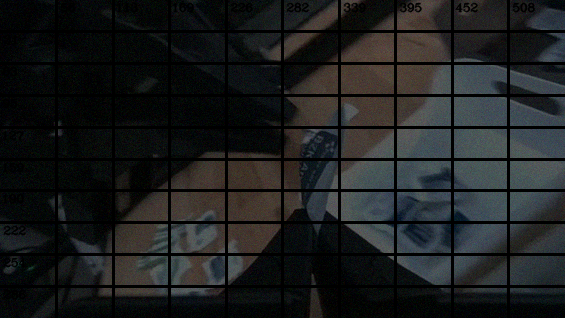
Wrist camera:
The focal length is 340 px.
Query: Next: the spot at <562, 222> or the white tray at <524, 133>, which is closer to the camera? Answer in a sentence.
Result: That's the spot at <562, 222>.
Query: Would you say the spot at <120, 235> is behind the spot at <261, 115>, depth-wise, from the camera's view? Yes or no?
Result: Yes.
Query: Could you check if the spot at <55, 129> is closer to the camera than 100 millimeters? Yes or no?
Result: No.
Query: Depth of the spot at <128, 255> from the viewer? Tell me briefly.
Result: Approximately 534 millimeters.
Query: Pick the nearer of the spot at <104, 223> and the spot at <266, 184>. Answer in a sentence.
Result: The spot at <104, 223> is closer to the camera.
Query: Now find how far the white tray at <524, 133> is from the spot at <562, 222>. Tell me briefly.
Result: Around 124 millimeters, point to point.
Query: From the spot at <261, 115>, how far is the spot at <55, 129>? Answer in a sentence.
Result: That's roughly 90 millimeters.
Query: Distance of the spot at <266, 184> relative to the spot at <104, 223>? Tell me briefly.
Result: Close to 303 millimeters.
